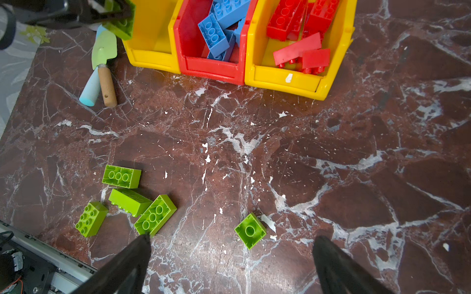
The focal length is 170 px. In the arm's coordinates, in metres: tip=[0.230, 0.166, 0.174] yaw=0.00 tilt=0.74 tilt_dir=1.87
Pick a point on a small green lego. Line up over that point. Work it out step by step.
Small green lego: pixel (251, 230)
Going straight down, the gripper lands at: (256, 210)
Error right in the picture ≈ -0.007 m
Error up in the picture ≈ -0.024 m
Picture right, in the arm's axes = (cos(yaw), sin(yaw)) = (cos(0.00), sin(0.00)) = (1.000, 0.000)
Picture up, in the arm's axes = (-sin(yaw), cos(yaw)) = (0.000, 1.000)
Move = error right × picture right + error up × picture up = -0.007 × (1.000, 0.000) + (-0.024) × (0.000, 1.000) = (-0.007, -0.024) m
New position = tip + move = (0.230, 0.166) + (-0.007, -0.024) = (0.223, 0.142) m
Length of the move = √((-0.007)² + (-0.024)²) = 0.025 m
Lined up before moving (within 0.02 m)? 0.025 ≥ 0.02, so no
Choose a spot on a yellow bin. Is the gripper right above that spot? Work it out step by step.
Yellow bin: pixel (265, 76)
Going straight down, the gripper lands at: (256, 210)
Error right in the picture ≈ 0.027 m
Error up in the picture ≈ 0.181 m
Picture right, in the arm's axes = (cos(yaw), sin(yaw)) = (cos(0.00), sin(0.00)) = (1.000, 0.000)
Picture up, in the arm's axes = (-sin(yaw), cos(yaw)) = (0.000, 1.000)
Move = error right × picture right + error up × picture up = 0.027 × (1.000, 0.000) + 0.181 × (0.000, 1.000) = (0.027, 0.181) m
New position = tip + move = (0.230, 0.166) + (0.027, 0.181) = (0.257, 0.347) m
Length of the move = √(0.027² + 0.181²) = 0.183 m
Lined up (within 0.02 m)? 0.183 ≥ 0.02, so no
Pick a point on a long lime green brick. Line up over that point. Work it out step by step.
Long lime green brick: pixel (157, 213)
Going straight down, the gripper lands at: (256, 210)
Error right in the picture ≈ -0.154 m
Error up in the picture ≈ -0.006 m
Picture right, in the arm's axes = (cos(yaw), sin(yaw)) = (cos(0.00), sin(0.00)) = (1.000, 0.000)
Picture up, in the arm's axes = (-sin(yaw), cos(yaw)) = (0.000, 1.000)
Move = error right × picture right + error up × picture up = -0.154 × (1.000, 0.000) + (-0.006) × (0.000, 1.000) = (-0.154, -0.006) m
New position = tip + move = (0.230, 0.166) + (-0.154, -0.006) = (0.076, 0.160) m
Length of the move = √((-0.154)² + (-0.006)²) = 0.154 m
Lined up before moving (within 0.02 m)? 0.154 ≥ 0.02, so no
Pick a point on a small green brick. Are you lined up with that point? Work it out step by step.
Small green brick: pixel (130, 200)
Going straight down, the gripper lands at: (256, 210)
Error right in the picture ≈ -0.201 m
Error up in the picture ≈ 0.014 m
Picture right, in the arm's axes = (cos(yaw), sin(yaw)) = (cos(0.00), sin(0.00)) = (1.000, 0.000)
Picture up, in the arm's axes = (-sin(yaw), cos(yaw)) = (0.000, 1.000)
Move = error right × picture right + error up × picture up = -0.201 × (1.000, 0.000) + 0.014 × (0.000, 1.000) = (-0.201, 0.014) m
New position = tip + move = (0.230, 0.166) + (-0.201, 0.014) = (0.029, 0.180) m
Length of the move = √((-0.201)² + 0.014²) = 0.201 m
Lined up (within 0.02 m)? 0.201 ≥ 0.02, so no
